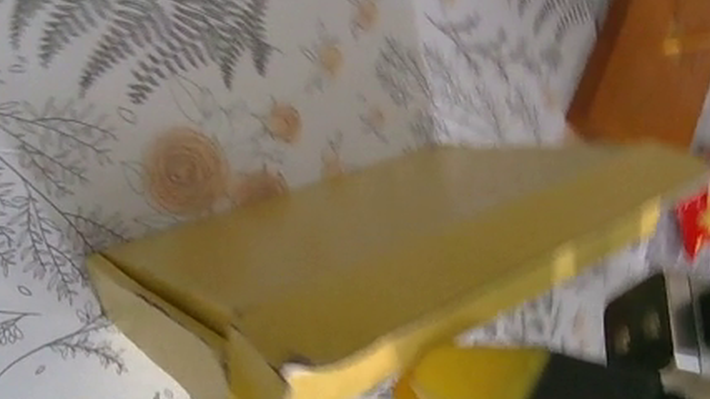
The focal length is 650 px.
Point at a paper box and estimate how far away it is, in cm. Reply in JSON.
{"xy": [280, 306], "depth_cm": 17.2}
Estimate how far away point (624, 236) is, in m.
0.219
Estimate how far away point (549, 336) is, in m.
0.443
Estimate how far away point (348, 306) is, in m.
0.171
